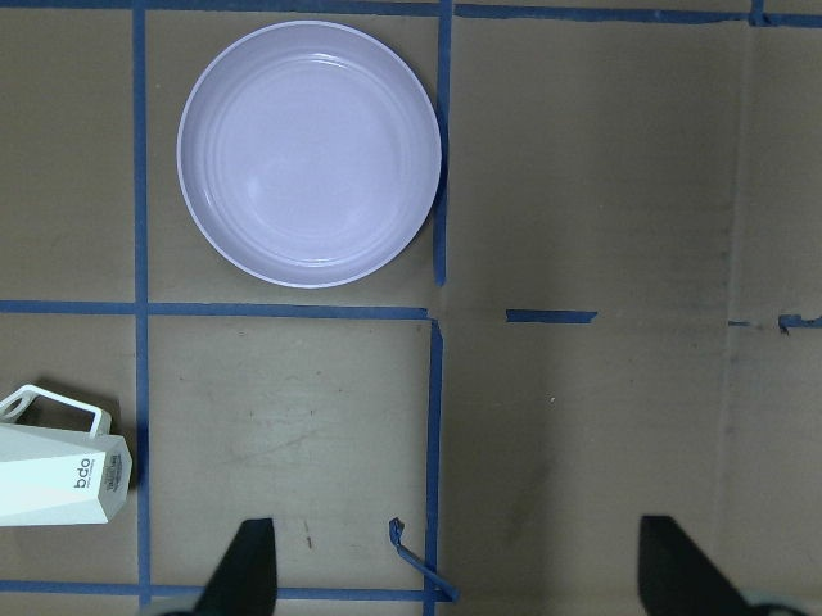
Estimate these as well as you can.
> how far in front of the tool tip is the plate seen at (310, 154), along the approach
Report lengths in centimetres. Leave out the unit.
32.9
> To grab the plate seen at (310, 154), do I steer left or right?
left
